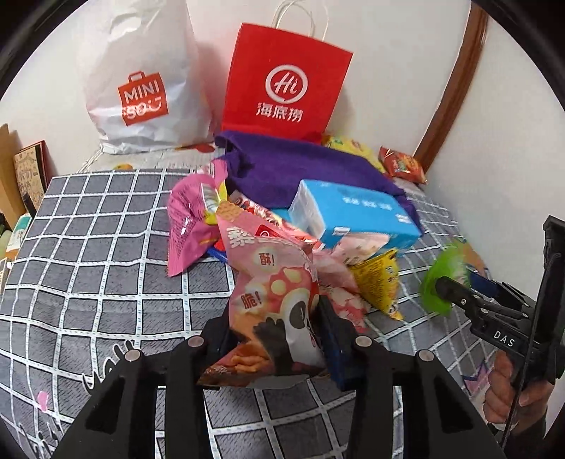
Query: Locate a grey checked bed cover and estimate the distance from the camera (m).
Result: 106,247, 0.18 meters
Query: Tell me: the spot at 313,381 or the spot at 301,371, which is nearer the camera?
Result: spot at 301,371
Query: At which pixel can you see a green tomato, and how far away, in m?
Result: Not visible
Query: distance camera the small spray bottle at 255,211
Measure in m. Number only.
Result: Not in this picture
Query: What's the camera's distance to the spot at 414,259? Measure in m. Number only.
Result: 0.29
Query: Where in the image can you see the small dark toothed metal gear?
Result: Not in frame
